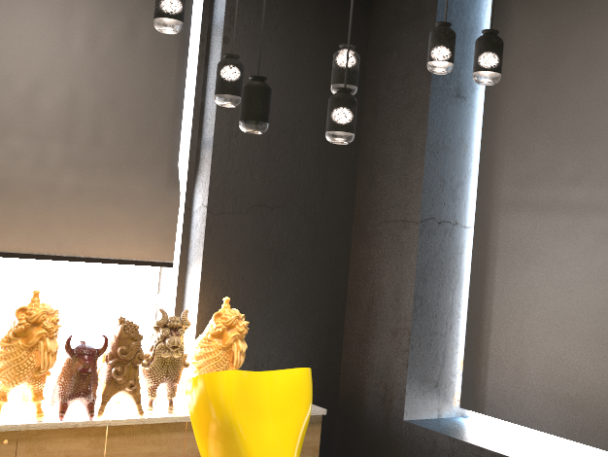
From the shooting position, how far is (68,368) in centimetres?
437

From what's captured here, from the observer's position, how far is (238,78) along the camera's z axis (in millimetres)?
3818

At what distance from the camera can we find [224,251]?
530cm

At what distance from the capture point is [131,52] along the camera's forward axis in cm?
515

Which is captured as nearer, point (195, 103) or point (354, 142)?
point (195, 103)

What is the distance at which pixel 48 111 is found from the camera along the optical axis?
4.89m

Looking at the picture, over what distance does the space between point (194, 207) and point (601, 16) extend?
2645 mm

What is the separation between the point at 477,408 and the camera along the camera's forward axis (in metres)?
5.32

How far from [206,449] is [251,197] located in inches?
69.3

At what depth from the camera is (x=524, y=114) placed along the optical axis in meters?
5.18

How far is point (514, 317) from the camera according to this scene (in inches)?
202

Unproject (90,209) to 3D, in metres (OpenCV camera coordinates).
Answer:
(-1.24, -0.11, 5.04)

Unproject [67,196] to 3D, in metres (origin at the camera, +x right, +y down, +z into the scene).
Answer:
(-1.36, -0.18, 4.96)

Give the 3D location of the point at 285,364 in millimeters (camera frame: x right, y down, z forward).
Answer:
(-122, 874, 5572)

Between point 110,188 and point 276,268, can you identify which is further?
point 276,268

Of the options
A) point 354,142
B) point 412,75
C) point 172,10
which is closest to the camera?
point 172,10

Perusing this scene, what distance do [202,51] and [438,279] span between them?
81.2 inches

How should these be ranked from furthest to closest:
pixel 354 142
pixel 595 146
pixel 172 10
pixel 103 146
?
pixel 354 142
pixel 103 146
pixel 595 146
pixel 172 10

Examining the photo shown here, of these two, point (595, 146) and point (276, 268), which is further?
point (276, 268)

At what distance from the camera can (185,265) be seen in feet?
17.7

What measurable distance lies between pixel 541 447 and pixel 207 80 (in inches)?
116

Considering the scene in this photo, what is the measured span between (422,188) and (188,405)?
1.97 metres

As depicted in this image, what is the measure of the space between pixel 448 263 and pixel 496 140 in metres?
0.83
